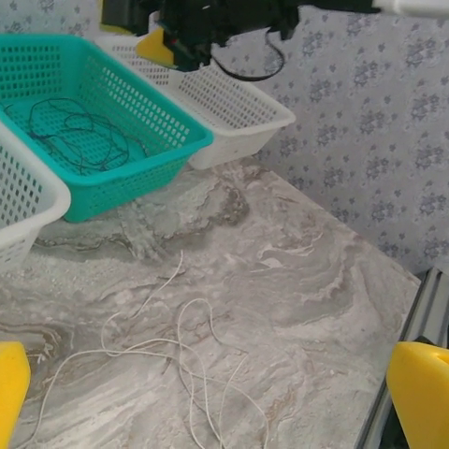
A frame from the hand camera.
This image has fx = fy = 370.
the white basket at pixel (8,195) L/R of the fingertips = left
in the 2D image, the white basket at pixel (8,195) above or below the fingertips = above
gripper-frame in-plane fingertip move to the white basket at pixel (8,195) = left 0.220 metres; down 0.074 metres
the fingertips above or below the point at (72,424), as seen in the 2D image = above
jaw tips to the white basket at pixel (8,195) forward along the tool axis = 0.309 metres
